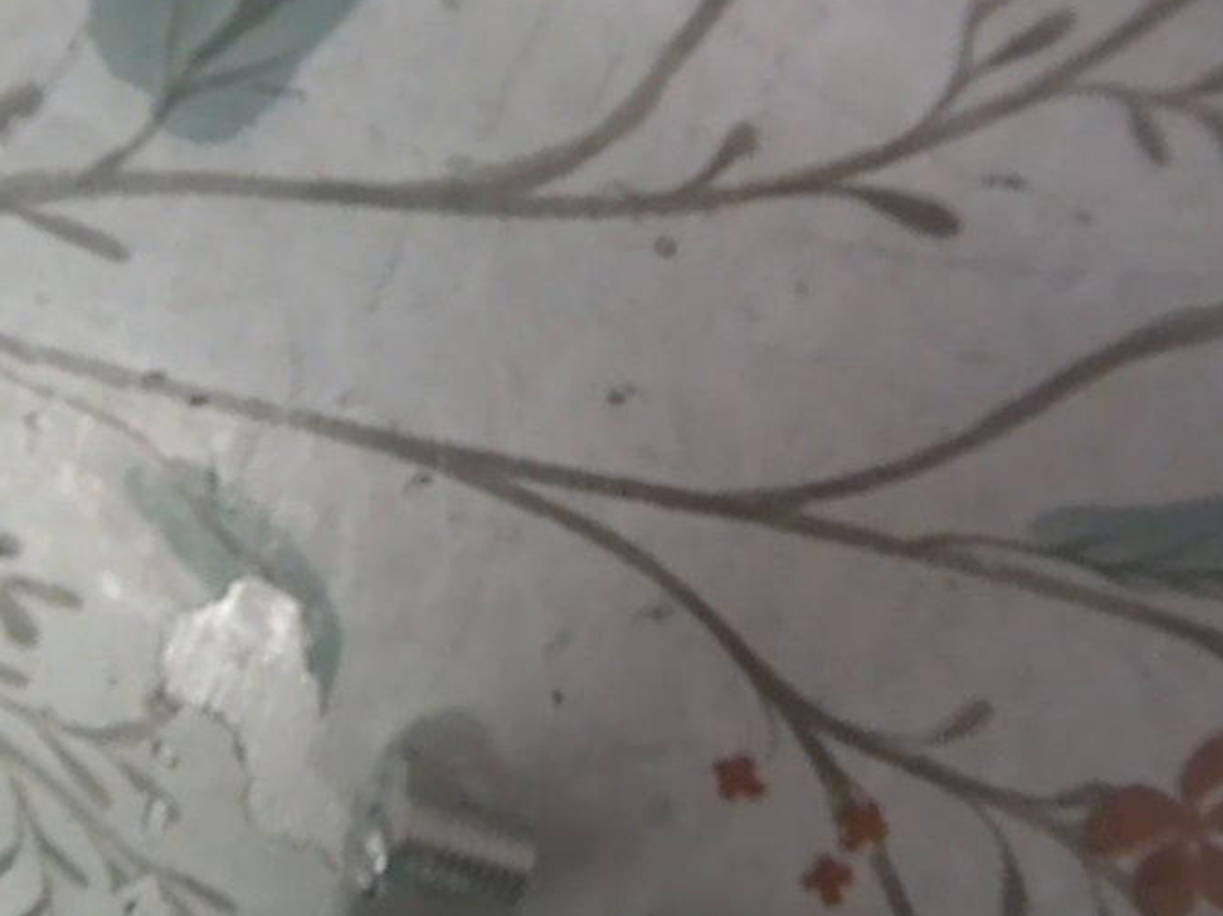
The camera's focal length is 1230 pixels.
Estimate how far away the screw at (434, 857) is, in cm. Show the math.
True span ≈ 1.3 cm
Edges: (360, 805), (500, 904)
Span in pixels = √((500 - 360)² + (904 - 805)²) = 171 px
Depth = focal length · true span / span in pixels = 1230 · 1.3 / 171 = 9.4 cm
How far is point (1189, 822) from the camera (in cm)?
9.2
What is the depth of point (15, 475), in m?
0.092
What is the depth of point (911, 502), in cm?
8.8
